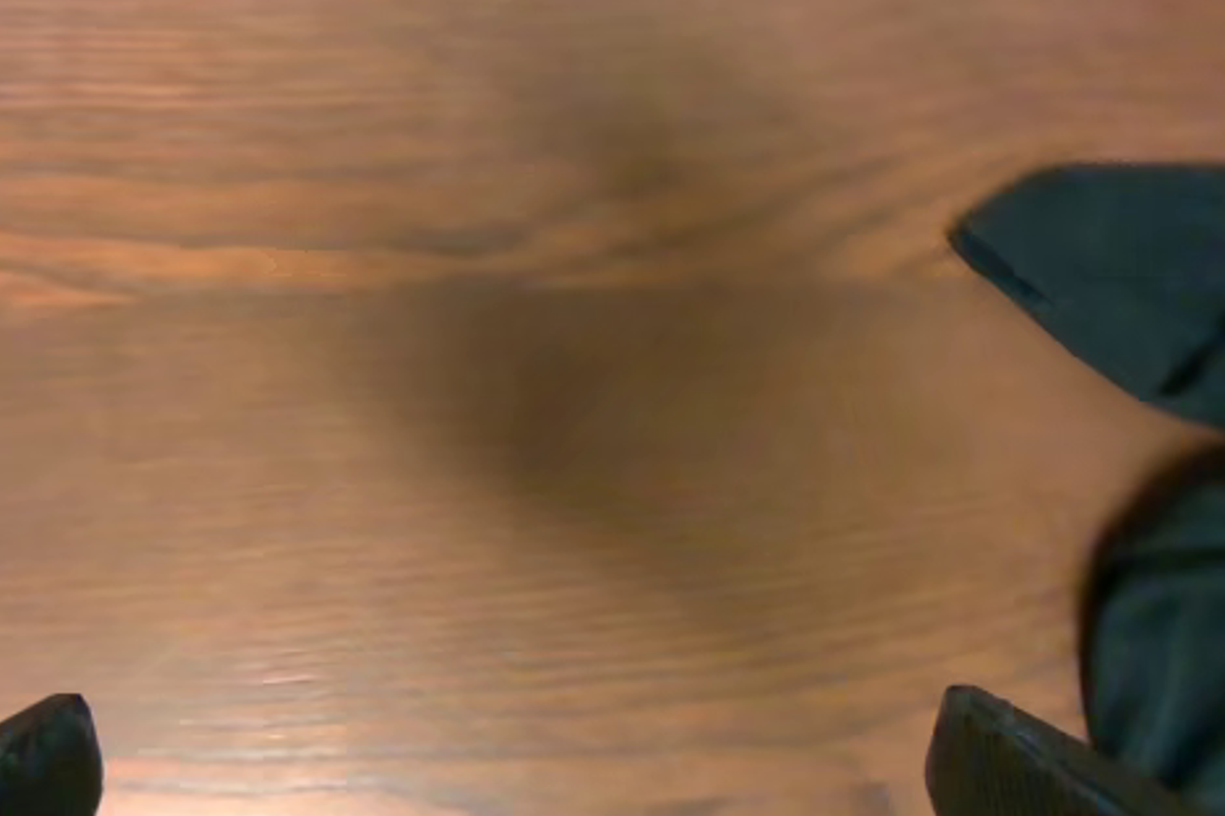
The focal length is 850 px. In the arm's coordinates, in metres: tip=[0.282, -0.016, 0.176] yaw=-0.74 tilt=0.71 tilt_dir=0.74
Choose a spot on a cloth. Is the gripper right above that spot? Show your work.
Cloth: pixel (1171, 267)
Spot straight below the gripper: (461, 713)
Offset right in the image ~ 0.278 m
Offset up in the image ~ 0.170 m
Image right, in the arm's axes = (cos(yaw), sin(yaw)) = (cos(-0.74), sin(-0.74)) = (0.738, -0.674)
Image up, in the arm's axes = (-sin(yaw), cos(yaw)) = (0.674, 0.738)
Move = offset right * image right + offset up * image up = 0.278 * (0.738, -0.674) + 0.170 * (0.674, 0.738) = (0.320, -0.062) m
New position = tip + move = (0.282, -0.016) + (0.320, -0.062) = (0.602, -0.078) m
Length of the move = sqrt(0.320**2 + (-0.062)**2) = 0.326 m
Lined up (within 0.02 m)? 0.326 >= 0.02, so no
